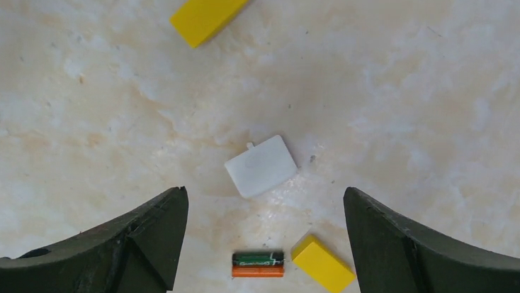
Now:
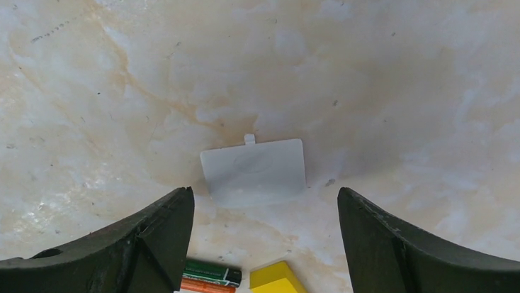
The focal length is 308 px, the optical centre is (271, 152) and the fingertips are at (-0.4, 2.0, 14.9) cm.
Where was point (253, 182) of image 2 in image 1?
[260, 173]
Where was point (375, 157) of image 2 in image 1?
[331, 131]
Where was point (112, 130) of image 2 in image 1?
[173, 168]
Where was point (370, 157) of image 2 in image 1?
[328, 132]
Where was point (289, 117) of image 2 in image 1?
[267, 124]
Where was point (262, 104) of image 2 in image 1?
[248, 122]
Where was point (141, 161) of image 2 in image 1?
[192, 182]
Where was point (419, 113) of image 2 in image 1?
[343, 93]
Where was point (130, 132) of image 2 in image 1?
[182, 165]
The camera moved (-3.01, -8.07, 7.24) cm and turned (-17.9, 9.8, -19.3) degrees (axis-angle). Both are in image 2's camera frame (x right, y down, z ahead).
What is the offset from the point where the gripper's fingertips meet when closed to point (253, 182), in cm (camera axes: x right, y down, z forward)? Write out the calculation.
Match in image 1: (260, 173)
Lens distortion: small
Corrected for the turn = (260, 173) rotated by (17.9, -9.8, 19.3) degrees = (216, 62)
Parallax in y = 62 - 182 = -120 px
Pixels from centre = 62 - 152 = -90 px
Depth = (focal length · move down - pixels from centre · move ahead) / parallax = (308 · (-8.07) - (-90) · 7.24) / (-120) = (-2485.56 - (-651.6)) / (-120) = -1833.96 / (-120) = 15.3 cm
Right of the camera = (x - centre x) · depth / focal length = (253 - 271) · 15.3 / 308 = -0.9 cm
Down from the camera = (y - centre y) · depth / focal length = (182 - 152) · 15.3 / 308 = 1.5 cm
Offset = (right, down, depth) - fingertips = (-0.9, 1.5, 15.3) - (-0.4, 2.0, 14.9) = (-0.5, -0.5, 0.4) cm
Between the fingers? maybe
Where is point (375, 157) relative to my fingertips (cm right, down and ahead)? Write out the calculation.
Match in image 1: (331, 131)
Lens distortion: small
Corrected for the turn = (331, 131) rotated by (17.9, -9.8, 19.3) degrees = (301, 46)
Parallax in y = 46 - 157 = -111 px
Pixels from centre = 46 - 152 = -106 px
Depth = (focal length · move down - pixels from centre · move ahead) / parallax = (308 · (-8.07) - (-106) · 7.24) / (-111) = (-2485.56 - (-767.44)) / (-111) = -1718.12 / (-111) = 15.5 cm
Right of the camera = (x - centre x) · depth / focal length = (375 - 271) · 15.5 / 308 = 5.2 cm
Down from the camera = (y - centre y) · depth / focal length = (157 - 152) · 15.5 / 308 = 0.3 cm
Offset = (right, down, depth) - fingertips = (5.2, 0.3, 15.5) - (-0.4, 2.0, 14.9) = (5.6, -1.7, 0.6) cm
Between the fingers? no
